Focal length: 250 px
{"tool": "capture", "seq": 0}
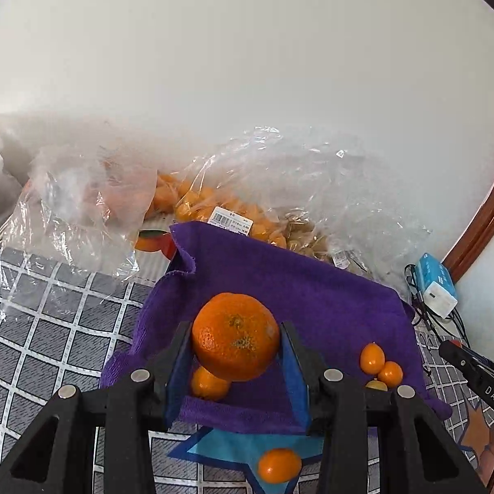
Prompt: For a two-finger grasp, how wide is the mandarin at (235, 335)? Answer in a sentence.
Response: The real-world width of the mandarin at (235, 335) is close to 3.9 centimetres.

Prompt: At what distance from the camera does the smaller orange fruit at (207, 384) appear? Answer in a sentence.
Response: From where the picture was taken, the smaller orange fruit at (207, 384) is about 17.3 centimetres away.

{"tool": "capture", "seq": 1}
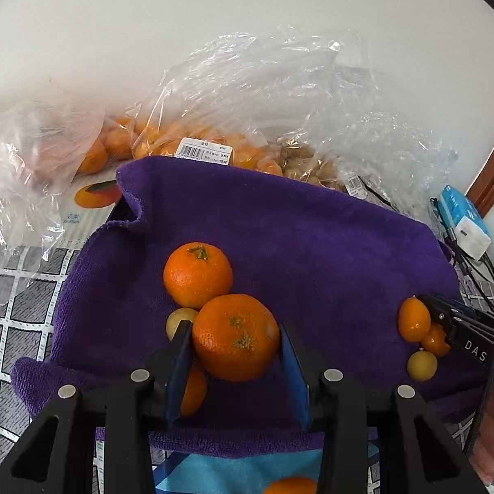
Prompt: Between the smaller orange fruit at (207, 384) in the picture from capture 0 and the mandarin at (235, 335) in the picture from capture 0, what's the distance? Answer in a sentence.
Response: Taking depth into account, the smaller orange fruit at (207, 384) in the picture from capture 0 and the mandarin at (235, 335) in the picture from capture 0 are 9.8 centimetres apart.

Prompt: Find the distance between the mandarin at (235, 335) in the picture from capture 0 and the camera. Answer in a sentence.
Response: Along the camera's viewing axis, the mandarin at (235, 335) in the picture from capture 0 is 10.0 centimetres out.

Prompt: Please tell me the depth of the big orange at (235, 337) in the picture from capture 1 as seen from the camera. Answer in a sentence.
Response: From where the picture was taken, the big orange at (235, 337) in the picture from capture 1 is about 9.9 centimetres away.

